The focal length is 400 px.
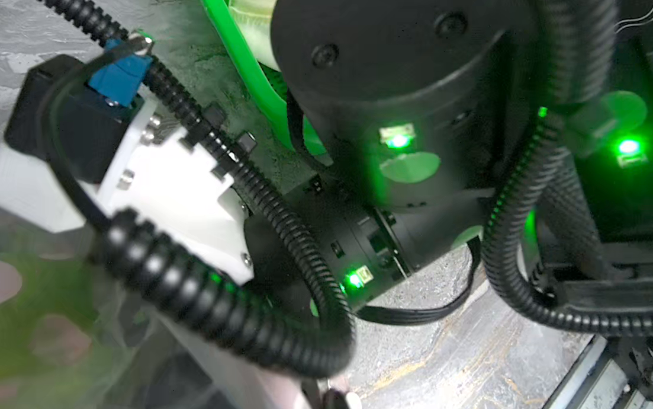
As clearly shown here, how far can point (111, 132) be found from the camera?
4.62 inches

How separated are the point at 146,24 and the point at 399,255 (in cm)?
35.2

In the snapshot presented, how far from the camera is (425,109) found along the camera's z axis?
9.5cm

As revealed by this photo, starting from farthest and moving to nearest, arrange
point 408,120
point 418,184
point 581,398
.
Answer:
point 581,398
point 418,184
point 408,120

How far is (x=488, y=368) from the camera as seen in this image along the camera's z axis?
1.128ft

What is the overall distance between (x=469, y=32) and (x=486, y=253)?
6.9 cm

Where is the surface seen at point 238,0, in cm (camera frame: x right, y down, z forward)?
(-7.6, -16.4, 33.2)

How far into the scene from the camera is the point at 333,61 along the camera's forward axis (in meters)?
0.098

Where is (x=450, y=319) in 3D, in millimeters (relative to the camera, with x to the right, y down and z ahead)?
(106, 92, 351)

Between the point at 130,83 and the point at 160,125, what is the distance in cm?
1.6

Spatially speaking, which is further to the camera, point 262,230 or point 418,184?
point 262,230

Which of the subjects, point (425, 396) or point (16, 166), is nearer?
point (16, 166)

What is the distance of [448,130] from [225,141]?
0.254ft

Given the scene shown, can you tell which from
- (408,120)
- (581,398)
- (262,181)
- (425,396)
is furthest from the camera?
(581,398)

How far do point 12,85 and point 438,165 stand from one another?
14.60 inches

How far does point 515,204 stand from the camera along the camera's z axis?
0.351 feet

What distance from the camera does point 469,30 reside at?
0.295 ft

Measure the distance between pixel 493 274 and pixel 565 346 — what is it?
11.65 inches

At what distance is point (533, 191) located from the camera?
0.102 meters

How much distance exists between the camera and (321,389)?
0.098 metres

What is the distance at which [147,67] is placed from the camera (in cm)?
12.4

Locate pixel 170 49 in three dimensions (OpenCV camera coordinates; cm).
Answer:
(-15.1, -14.0, 37.3)

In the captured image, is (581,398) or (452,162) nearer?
(452,162)
